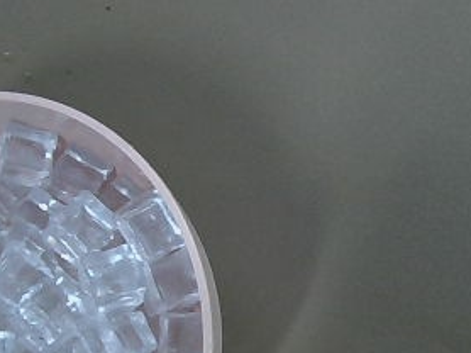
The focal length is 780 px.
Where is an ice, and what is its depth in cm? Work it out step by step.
Position in the image: (148, 224)
Edges: (134, 201), (163, 253)
Span in pixels = √((163 - 134)² + (253 - 201)²) = 60 px
Actual span ≈ 2.4 cm
Depth = focal length · actual span / span in pixels = 780 · 2.4 / 60 = 31.2 cm
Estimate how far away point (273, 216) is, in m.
0.378
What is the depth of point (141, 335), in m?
0.333
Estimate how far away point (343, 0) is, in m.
0.378
